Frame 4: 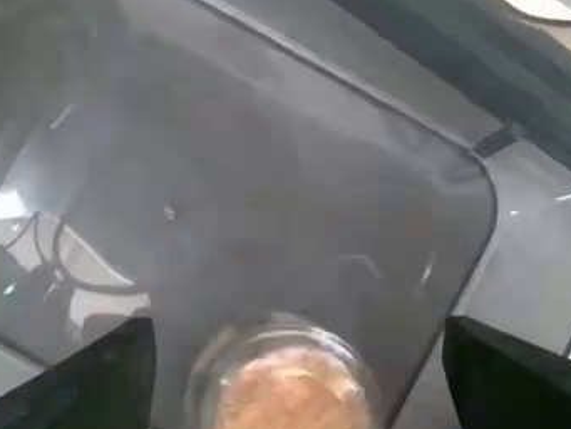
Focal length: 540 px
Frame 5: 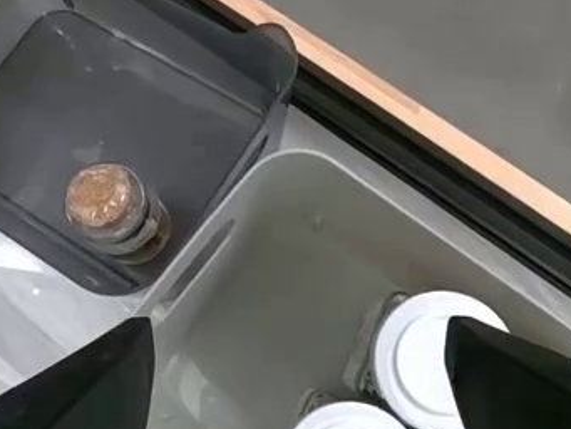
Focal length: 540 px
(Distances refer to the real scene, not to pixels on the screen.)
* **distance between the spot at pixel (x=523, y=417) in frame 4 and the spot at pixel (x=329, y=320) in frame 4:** 4 in
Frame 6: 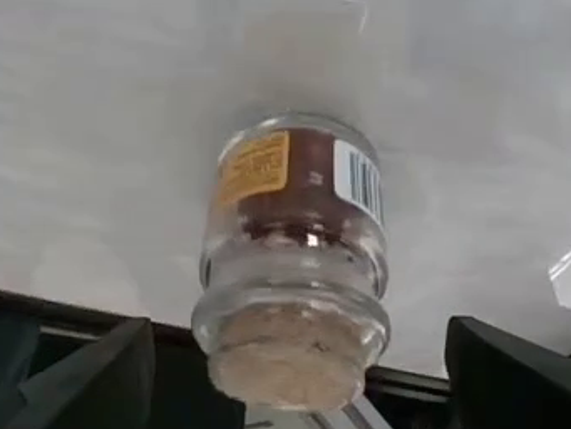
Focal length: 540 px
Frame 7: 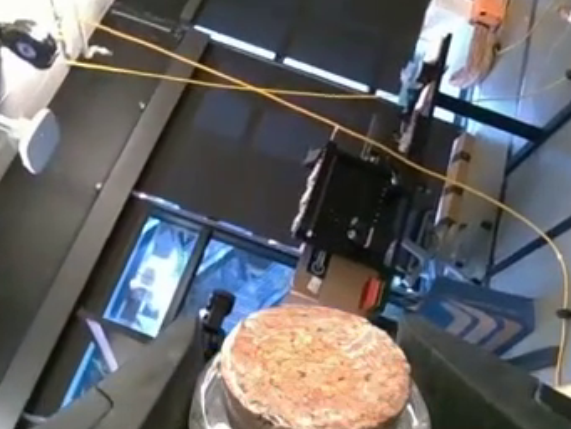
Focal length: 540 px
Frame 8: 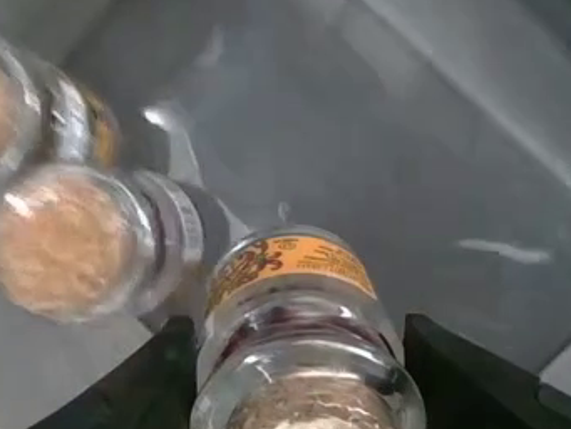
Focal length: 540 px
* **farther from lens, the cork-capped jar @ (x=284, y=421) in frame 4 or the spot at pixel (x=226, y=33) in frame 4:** The spot at pixel (x=226, y=33) in frame 4
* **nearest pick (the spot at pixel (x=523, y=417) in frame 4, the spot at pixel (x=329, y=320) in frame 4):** The spot at pixel (x=523, y=417) in frame 4
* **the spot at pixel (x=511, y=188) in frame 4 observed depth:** 7 in
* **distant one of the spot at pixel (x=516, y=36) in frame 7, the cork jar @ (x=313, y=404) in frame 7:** The spot at pixel (x=516, y=36) in frame 7
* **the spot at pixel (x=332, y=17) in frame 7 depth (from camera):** 180 in
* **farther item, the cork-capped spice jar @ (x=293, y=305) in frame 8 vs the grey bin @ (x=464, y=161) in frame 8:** The grey bin
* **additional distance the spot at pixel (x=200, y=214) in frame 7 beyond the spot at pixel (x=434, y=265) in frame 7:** 21 in
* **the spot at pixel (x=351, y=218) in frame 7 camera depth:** 95 in
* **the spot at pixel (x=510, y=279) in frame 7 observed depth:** 118 in
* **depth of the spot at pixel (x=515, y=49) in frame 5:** 51 in
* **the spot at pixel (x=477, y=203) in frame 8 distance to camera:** 7 in
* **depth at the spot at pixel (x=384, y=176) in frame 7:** 99 in
